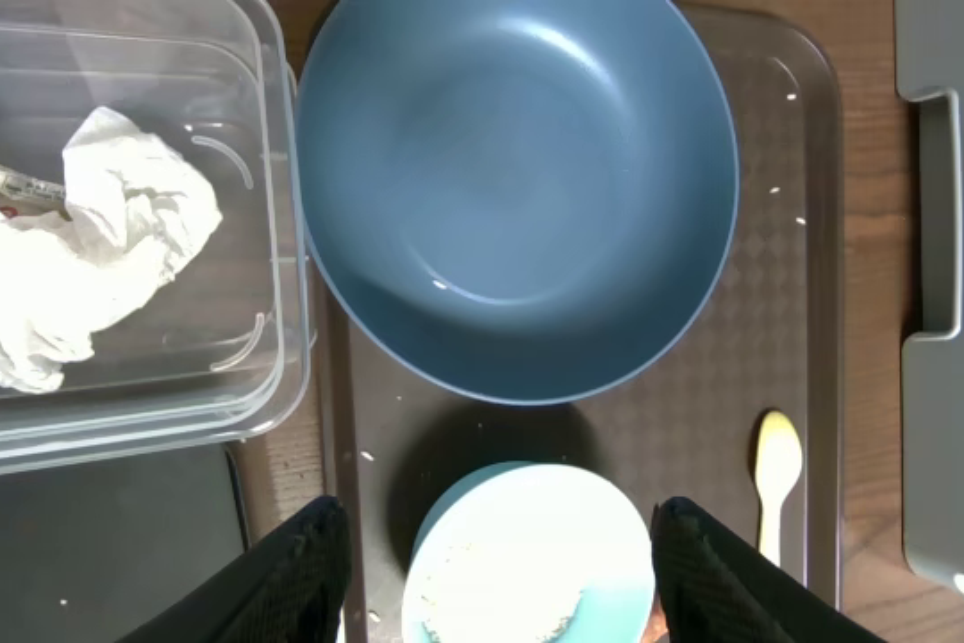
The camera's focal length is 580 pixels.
Operator: How far should I advance the hand so its fingertips are level with the white tissue seen at (x=36, y=279)?
A) 3.9 in B) 13.4 in C) 8.9 in D) 5.9 in
Robot: A
Operator: What is the two-direction offset between the gripper axis and the white tissue seen at (x=36, y=279)?
A) left 5.8 in, up 0.1 in B) right 5.8 in, up 0.1 in
Robot: A
